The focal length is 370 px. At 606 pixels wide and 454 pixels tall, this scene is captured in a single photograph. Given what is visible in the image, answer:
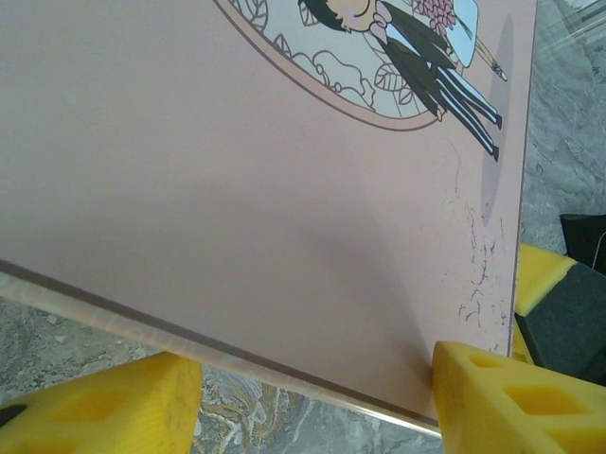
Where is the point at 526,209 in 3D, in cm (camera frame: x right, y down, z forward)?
(19.4, -1.6, 32.7)

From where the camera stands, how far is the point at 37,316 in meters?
0.117

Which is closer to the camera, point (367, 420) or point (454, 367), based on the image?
point (454, 367)

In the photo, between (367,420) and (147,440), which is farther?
(367,420)

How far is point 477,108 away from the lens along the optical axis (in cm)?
12.8

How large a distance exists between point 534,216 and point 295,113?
32.6 centimetres

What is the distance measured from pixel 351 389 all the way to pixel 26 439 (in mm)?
57

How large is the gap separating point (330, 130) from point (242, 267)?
0.127 feet

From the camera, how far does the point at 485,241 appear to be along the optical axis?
11.7 centimetres

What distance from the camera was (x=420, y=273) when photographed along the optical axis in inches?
3.77

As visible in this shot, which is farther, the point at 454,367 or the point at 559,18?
the point at 559,18

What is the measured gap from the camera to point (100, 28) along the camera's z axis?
61 mm

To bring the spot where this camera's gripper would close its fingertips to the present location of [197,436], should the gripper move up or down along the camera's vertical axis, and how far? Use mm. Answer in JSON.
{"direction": "down", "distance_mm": 43}

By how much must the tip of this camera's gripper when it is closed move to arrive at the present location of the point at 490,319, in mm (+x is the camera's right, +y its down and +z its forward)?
(55, -7, 20)

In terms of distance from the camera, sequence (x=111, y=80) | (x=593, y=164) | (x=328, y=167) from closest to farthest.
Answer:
(x=111, y=80) < (x=328, y=167) < (x=593, y=164)

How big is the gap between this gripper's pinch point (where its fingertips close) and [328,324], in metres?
0.022

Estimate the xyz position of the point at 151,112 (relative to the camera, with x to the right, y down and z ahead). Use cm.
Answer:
(-2.7, -2.0, 6.4)

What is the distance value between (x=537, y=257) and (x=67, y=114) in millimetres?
172

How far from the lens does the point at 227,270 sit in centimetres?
6.7

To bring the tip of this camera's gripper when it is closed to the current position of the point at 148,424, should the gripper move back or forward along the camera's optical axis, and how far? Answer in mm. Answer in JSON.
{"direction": "back", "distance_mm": 27}

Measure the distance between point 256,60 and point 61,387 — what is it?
75 mm

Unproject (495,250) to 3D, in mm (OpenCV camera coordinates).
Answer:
(61, 7, 120)

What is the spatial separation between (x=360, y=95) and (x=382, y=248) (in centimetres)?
3.9

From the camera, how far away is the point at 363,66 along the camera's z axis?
97 mm

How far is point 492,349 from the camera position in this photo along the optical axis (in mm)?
111

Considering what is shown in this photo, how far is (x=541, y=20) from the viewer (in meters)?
0.431

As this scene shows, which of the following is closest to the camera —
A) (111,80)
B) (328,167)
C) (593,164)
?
(111,80)
